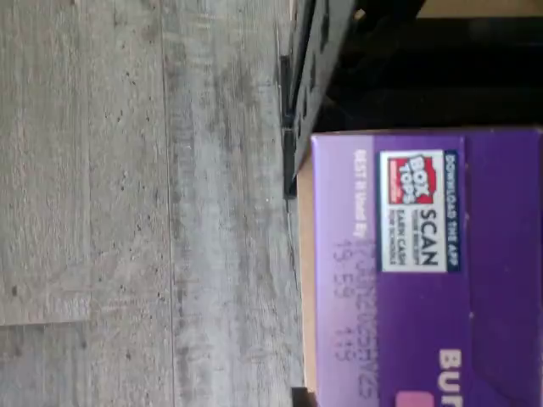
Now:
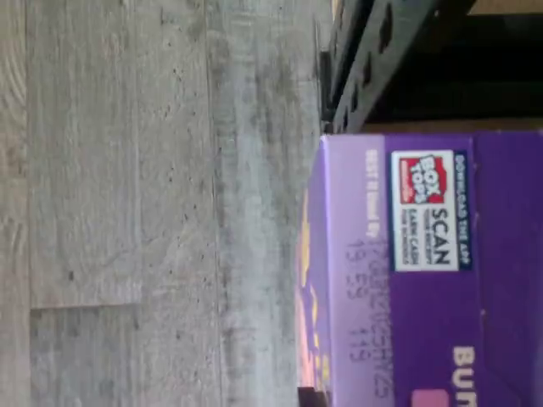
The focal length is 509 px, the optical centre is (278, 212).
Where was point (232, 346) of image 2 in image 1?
[186, 366]
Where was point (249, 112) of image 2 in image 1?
[206, 117]
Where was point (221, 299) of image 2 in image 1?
[176, 316]
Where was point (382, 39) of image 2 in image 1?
[322, 36]
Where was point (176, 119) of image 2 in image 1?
[130, 125]
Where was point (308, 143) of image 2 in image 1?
[268, 150]
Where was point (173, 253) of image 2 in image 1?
[124, 267]
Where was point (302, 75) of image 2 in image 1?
[262, 79]
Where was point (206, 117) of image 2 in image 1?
[161, 123]
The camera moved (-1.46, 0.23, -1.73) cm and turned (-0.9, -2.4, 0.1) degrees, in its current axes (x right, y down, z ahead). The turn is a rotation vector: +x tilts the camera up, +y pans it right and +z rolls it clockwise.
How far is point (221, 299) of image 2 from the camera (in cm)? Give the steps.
Match in image 1: (176, 316)
Lens distortion: small
With the camera's turn undone = (176, 316) rotated by (0.9, 2.4, -0.1) degrees = (198, 307)
Parallax in x = 198 − 221 = -23 px
Pixels from centre = 198 − 278 = -80 px
Depth = (focal length × move right − pixels from centre × move ahead) / parallax = (509 × (-1.46) − (-80) × (-1.73)) / (-23) = (-743.14 − 138.4) / (-23) = -881.54 / (-23) = 38.3 cm
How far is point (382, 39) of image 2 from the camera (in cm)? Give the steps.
Match in image 1: (322, 36)
Lens distortion: small
With the camera's turn undone = (322, 36) rotated by (0.9, 2.4, -0.1) degrees = (344, 26)
Parallax in x = 344 − 382 = -38 px
Pixels from centre = 344 − 278 = 66 px
Depth = (focal length × move right − pixels from centre × move ahead) / parallax = (509 × (-1.46) − 66 × (-1.73)) / (-38) = (-743.14 − (-114.18)) / (-38) = -628.96 / (-38) = 16.6 cm
